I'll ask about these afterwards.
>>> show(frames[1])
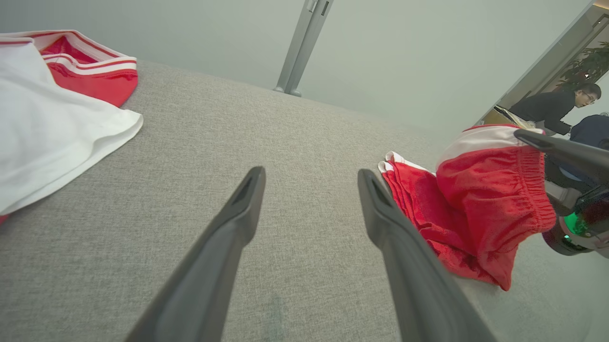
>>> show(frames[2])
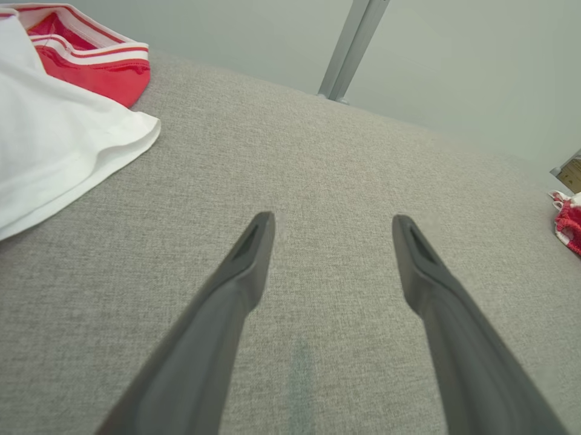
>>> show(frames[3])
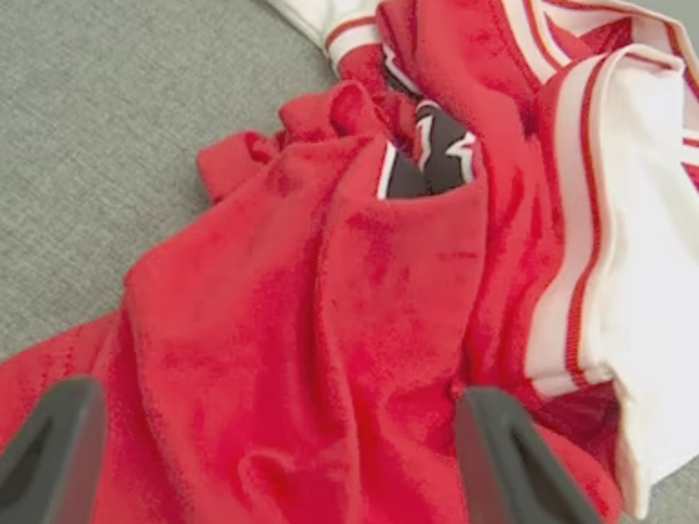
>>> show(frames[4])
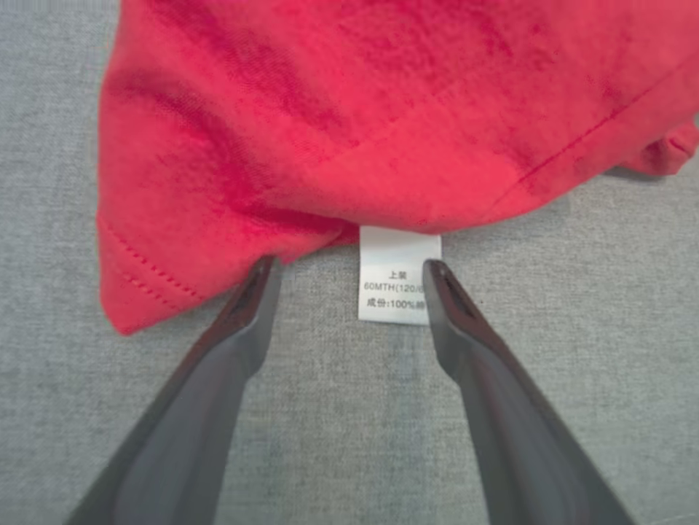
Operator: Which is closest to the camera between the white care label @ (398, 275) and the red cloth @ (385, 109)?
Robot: The red cloth, I think.
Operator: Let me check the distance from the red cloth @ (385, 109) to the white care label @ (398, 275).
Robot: Roughly 4.9 cm.
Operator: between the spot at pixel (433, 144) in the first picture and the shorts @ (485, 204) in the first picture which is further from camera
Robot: Farther: the spot at pixel (433, 144) in the first picture
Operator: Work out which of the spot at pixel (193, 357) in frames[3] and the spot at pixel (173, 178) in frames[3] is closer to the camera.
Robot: Looks like the spot at pixel (193, 357) in frames[3].
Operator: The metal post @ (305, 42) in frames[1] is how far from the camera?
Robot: 61.9 cm from the camera.
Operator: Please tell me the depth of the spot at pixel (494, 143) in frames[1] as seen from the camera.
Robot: I'd say 22.8 cm.
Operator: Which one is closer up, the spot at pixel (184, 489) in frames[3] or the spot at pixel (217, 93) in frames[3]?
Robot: The spot at pixel (184, 489) in frames[3] is nearer.
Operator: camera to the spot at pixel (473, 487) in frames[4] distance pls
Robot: The depth is 10.7 cm.
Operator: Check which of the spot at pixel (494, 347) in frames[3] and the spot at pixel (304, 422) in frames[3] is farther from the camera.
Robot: Probably the spot at pixel (494, 347) in frames[3].
